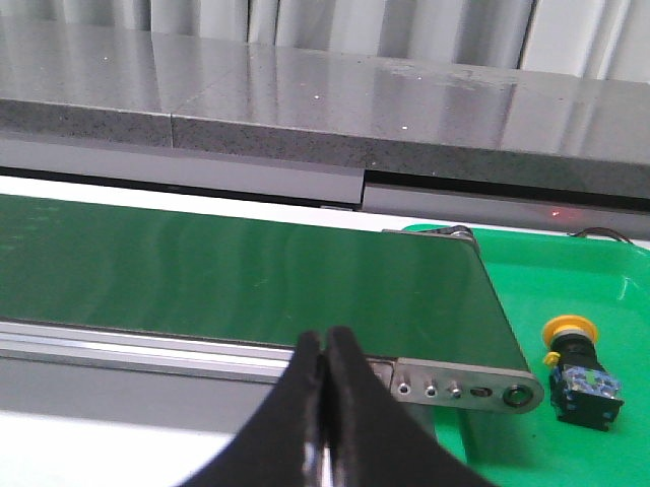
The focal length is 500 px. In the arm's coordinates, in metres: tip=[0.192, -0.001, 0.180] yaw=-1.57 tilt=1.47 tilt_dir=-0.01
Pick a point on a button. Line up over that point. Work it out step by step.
Button: pixel (576, 366)
Spot straight below the gripper: below the picture
Error right in the picture ≈ 0.171 m
Error up in the picture ≈ 0.170 m
Picture right, in the arm's axes = (cos(yaw), sin(yaw)) = (cos(-1.57), sin(-1.57)) = (0.001, -1.000)
Picture up, in the arm's axes = (-sin(yaw), cos(yaw)) = (1.000, 0.001)
Move = error right * picture right + error up * picture up = 0.171 * (0.001, -1.000) + 0.170 * (1.000, 0.001) = (0.170, -0.171) m
Goal = tip + move = (0.192, -0.001) + (0.170, -0.171) = (0.362, -0.172) m
Distance to move = sqrt(0.170^2 + (-0.171)^2) = 0.241 m
Lined up before the move (within 0.02 m)? 0.241 >= 0.02, so no
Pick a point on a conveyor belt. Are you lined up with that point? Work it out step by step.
Conveyor belt: pixel (255, 283)
Spot straight below the gripper: below the picture
Error right in the picture ≈ -0.043 m
Error up in the picture ≈ 0.184 m
Picture right, in the arm's axes = (cos(yaw), sin(yaw)) = (cos(-1.57), sin(-1.57)) = (0.001, -1.000)
Picture up, in the arm's axes = (-sin(yaw), cos(yaw)) = (1.000, 0.001)
Move = error right * picture right + error up * picture up = -0.043 * (0.001, -1.000) + 0.184 * (1.000, 0.001) = (0.184, 0.043) m
Goal = tip + move = (0.192, -0.001) + (0.184, 0.043) = (0.376, 0.042) m
Distance to move = sqrt(0.184^2 + 0.043^2) = 0.189 m
Lined up (within 0.02 m)? 0.189 >= 0.02, so no
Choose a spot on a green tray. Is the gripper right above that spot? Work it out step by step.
Green tray: pixel (570, 283)
Spot straight below the gripper: below the picture
Error right in the picture ≈ 0.240 m
Error up in the picture ≈ 0.320 m
Picture right, in the arm's axes = (cos(yaw), sin(yaw)) = (cos(-1.57), sin(-1.57)) = (0.001, -1.000)
Picture up, in the arm's axes = (-sin(yaw), cos(yaw)) = (1.000, 0.001)
Move = error right * picture right + error up * picture up = 0.240 * (0.001, -1.000) + 0.320 * (1.000, 0.001) = (0.320, -0.240) m
Goal = tip + move = (0.192, -0.001) + (0.320, -0.240) = (0.512, -0.241) m
Distance to move = sqrt(0.320^2 + (-0.240)^2) = 0.400 m
Lined up (within 0.02 m)? 0.400 >= 0.02, so no
